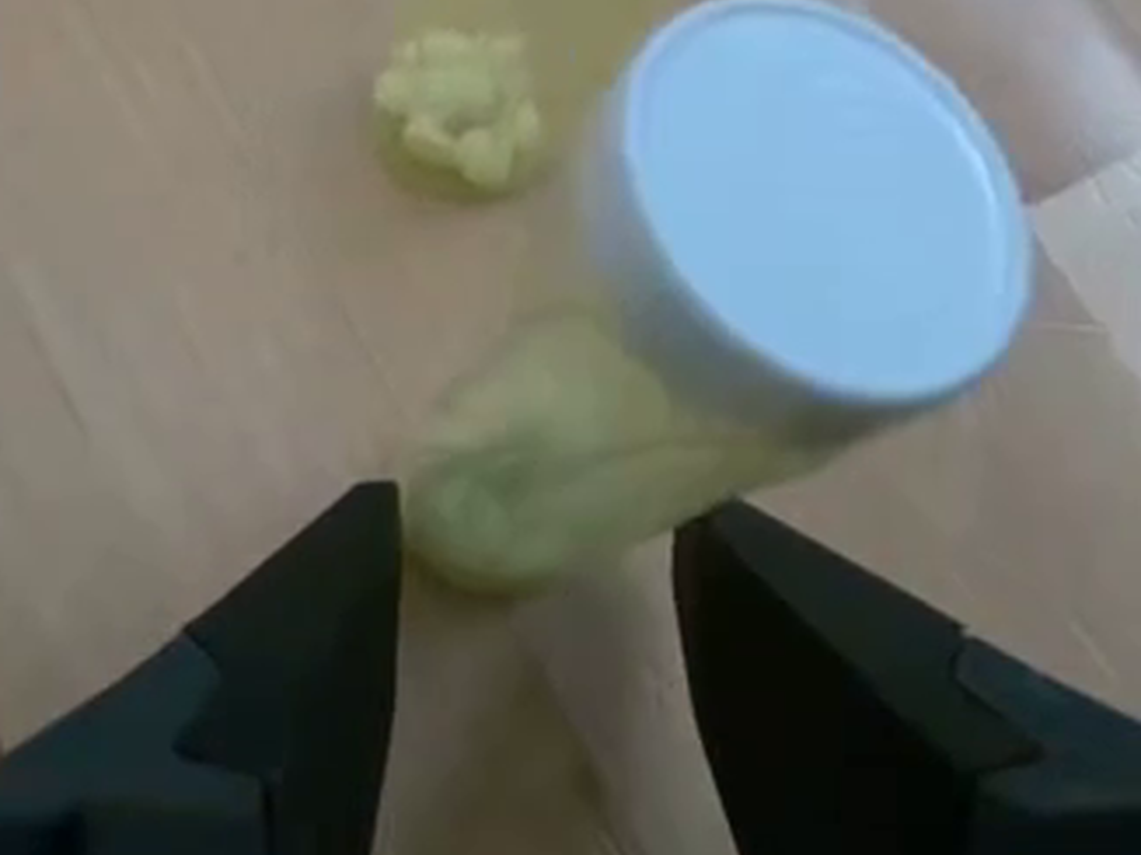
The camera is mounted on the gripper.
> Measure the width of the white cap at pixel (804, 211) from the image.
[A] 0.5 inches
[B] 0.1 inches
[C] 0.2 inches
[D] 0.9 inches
[D]
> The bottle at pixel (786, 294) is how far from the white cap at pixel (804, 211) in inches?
0.2 inches
